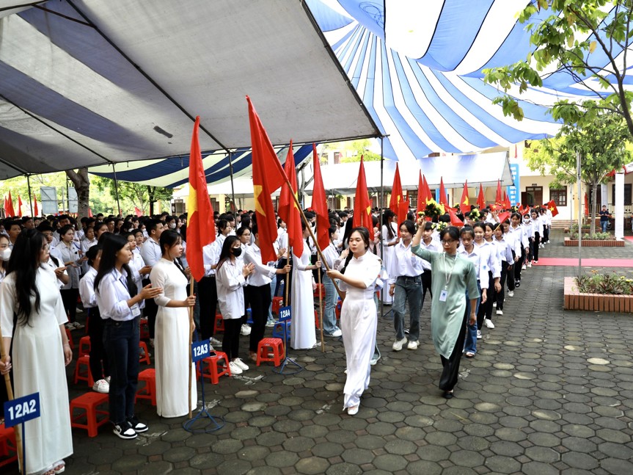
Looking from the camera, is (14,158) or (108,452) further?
(14,158)

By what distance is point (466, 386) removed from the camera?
14.3 ft

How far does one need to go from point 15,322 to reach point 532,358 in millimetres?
4699

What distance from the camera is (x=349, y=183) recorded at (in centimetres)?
1931

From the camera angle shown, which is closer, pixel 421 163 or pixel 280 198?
pixel 280 198

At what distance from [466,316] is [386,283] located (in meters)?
3.09

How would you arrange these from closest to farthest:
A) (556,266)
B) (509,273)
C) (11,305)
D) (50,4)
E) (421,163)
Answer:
1. (11,305)
2. (50,4)
3. (509,273)
4. (556,266)
5. (421,163)

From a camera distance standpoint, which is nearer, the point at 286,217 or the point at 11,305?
the point at 11,305

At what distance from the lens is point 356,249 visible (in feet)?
13.1

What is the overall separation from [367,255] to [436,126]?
9.11m

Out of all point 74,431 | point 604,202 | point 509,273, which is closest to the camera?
point 74,431

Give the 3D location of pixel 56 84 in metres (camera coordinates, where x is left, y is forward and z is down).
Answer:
(3.39, 6.38, -2.00)

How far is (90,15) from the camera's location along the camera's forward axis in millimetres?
5082

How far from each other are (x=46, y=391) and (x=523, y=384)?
382cm

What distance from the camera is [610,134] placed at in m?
14.6

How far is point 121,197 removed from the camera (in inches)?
1045

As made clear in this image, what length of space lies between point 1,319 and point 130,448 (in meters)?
1.23

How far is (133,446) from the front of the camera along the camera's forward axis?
3.41m

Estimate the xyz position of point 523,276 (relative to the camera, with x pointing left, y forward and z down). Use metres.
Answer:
(-4.60, 10.71, 0.86)

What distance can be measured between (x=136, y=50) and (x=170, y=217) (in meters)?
3.47

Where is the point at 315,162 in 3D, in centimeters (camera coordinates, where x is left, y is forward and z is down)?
(2, 596, -92)

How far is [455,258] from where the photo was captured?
4406 mm

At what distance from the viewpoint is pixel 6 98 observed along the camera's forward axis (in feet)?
22.4
